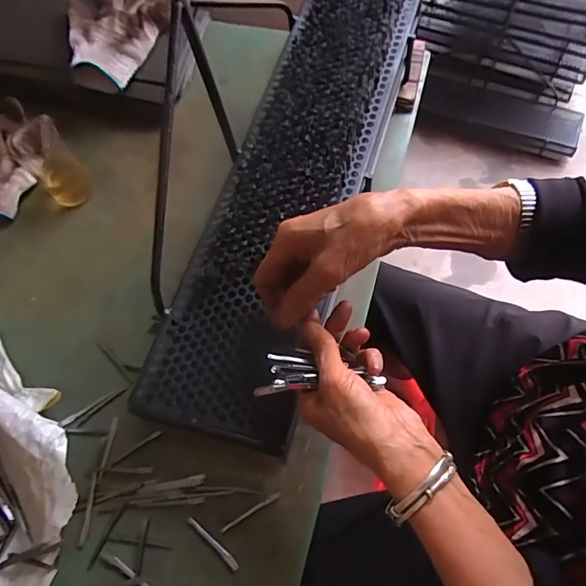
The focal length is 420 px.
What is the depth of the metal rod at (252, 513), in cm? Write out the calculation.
Edge pixels: (220, 532), (280, 493)
Physical span ≈ 7.1 cm
Apparent span = √((280 - 220)² + (532 - 493)²) = 72 px
Depth = focal length × physical span / apparent span = 420 × 7.1 / 72 = 41.4 cm
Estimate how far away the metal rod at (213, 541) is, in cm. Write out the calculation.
Edge pixels: (189, 516), (237, 571)
Physical span ≈ 6.8 cm
Apparent span = √((237 - 189)² + (571 - 516)²) = 73 px
Depth = focal length × physical span / apparent span = 420 × 6.8 / 73 = 39.1 cm
